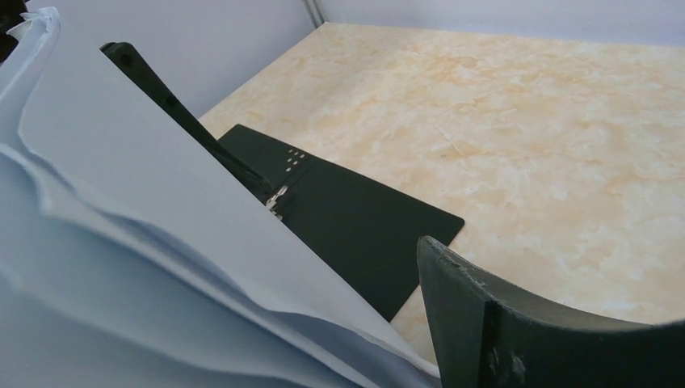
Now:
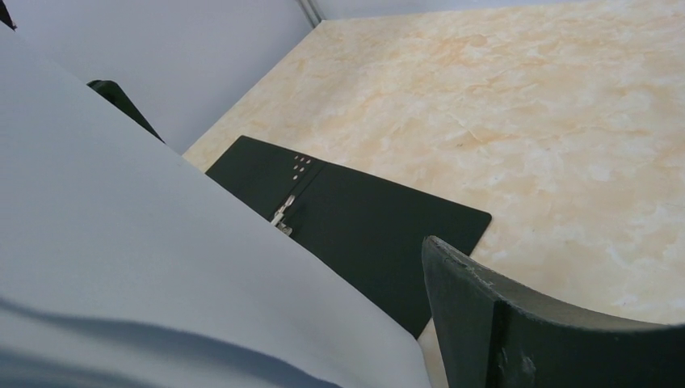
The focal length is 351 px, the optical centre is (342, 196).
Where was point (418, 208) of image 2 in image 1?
[400, 208]
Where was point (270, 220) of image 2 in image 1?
[265, 206]
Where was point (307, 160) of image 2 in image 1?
[301, 154]
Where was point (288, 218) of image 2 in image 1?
[280, 206]
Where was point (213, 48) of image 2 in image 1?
[217, 35]
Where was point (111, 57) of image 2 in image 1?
[115, 33]
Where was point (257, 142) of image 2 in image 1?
[253, 132]
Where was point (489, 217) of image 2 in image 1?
[463, 222]
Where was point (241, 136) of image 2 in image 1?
[237, 124]
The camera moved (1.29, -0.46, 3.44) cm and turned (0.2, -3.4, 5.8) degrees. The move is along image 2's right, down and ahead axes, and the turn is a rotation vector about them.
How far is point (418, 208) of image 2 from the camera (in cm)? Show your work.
Same point in image 1: (400, 208)
Lens distortion: small
Corrected for the turn = (400, 208) rotated by (-0.2, 3.4, -5.8) degrees = (423, 202)
Disparity in y = 202 − 208 = -6 px, too small to triangulate
Estimated depth ≈ 35.6 cm
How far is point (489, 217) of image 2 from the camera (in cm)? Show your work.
Same point in image 1: (463, 222)
Lens distortion: small
Corrected for the turn = (463, 222) rotated by (-0.2, 3.4, -5.8) degrees = (489, 210)
Disparity in y = 210 − 217 = -7 px, too small to triangulate
Estimated depth ≈ 31.1 cm
